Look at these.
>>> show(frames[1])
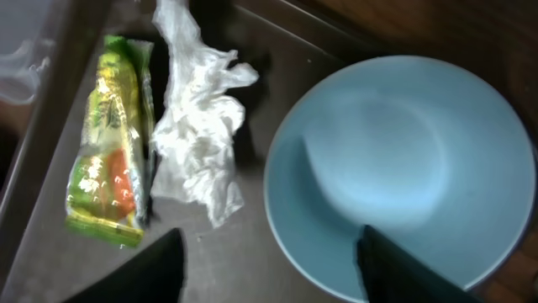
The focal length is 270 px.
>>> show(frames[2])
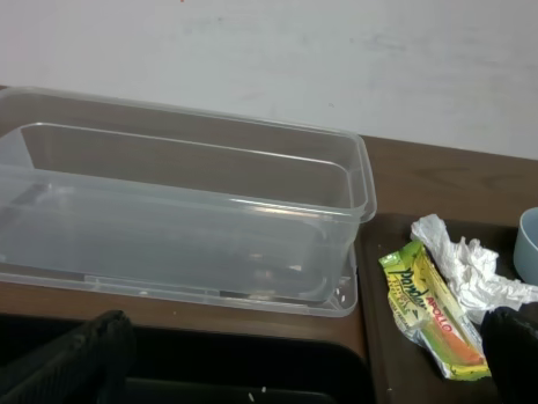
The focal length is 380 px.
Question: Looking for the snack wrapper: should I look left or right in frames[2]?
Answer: right

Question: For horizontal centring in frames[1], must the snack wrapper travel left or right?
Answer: right

